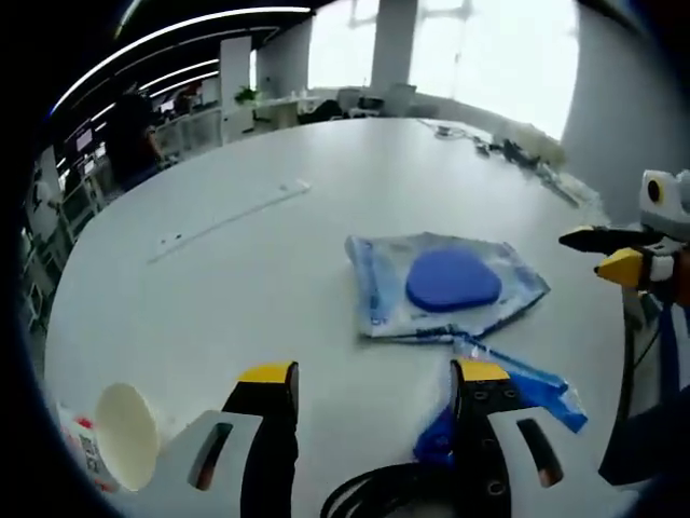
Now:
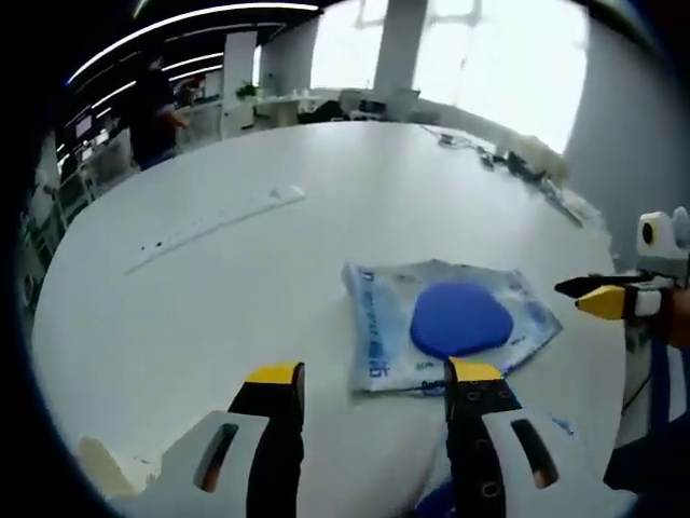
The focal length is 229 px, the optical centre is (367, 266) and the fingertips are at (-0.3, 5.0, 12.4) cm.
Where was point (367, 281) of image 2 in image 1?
[367, 249]
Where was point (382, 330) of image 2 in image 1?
[380, 289]
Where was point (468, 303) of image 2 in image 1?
[458, 268]
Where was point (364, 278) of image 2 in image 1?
[365, 248]
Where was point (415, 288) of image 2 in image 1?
[410, 256]
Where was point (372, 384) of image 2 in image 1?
[373, 331]
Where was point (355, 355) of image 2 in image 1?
[357, 309]
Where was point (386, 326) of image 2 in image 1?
[384, 285]
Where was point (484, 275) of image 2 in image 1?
[474, 245]
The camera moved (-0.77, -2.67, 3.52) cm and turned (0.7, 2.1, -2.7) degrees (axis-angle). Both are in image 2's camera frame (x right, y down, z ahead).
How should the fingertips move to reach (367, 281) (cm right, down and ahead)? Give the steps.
In image 1: (367, 249)
Lens distortion: small
With the camera's turn undone = (367, 249) rotated by (-0.7, -2.1, 2.7) degrees = (359, 252)
Parallax in y = 252 − 281 = -29 px
Pixels from centre = 252 − 266 = -14 px
Depth = (focal length × move down − pixels from centre × move ahead) ÷ parallax = (229 × (-2.67) − (-14) × 3.52) ÷ (-29) = (-611.43 − (-49.28)) ÷ (-29) = -562.15 ÷ (-29) = 19.4 cm
Right of the camera = (x − centre x) × depth ÷ focal length = (367 − 367) × 19.4 ÷ 229 = 0.0 cm
Down from the camera = (y − centre y) × depth ÷ focal length = (281 − 266) × 19.4 ÷ 229 = 1.3 cm
From the fingertips = (right, down, depth) − fingertips = (0.0, 1.3, 19.4) − (-0.3, 5.0, 12.4) = (0.3, -3.7, 7.0) cm
Between the fingers? no
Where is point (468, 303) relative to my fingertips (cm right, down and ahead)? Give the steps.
In image 1: (458, 268)
Lens distortion: too large to triangulate
Depth ≈ 20.1 cm
Right of the camera ≈ 9.6 cm
Down from the camera ≈ 3.6 cm
From the fingertips = (right, down, depth) − fingertips = (9.6, 3.6, 20.1) − (-0.3, 5.0, 12.4) = (9.9, -1.4, 7.7) cm
Between the fingers? no
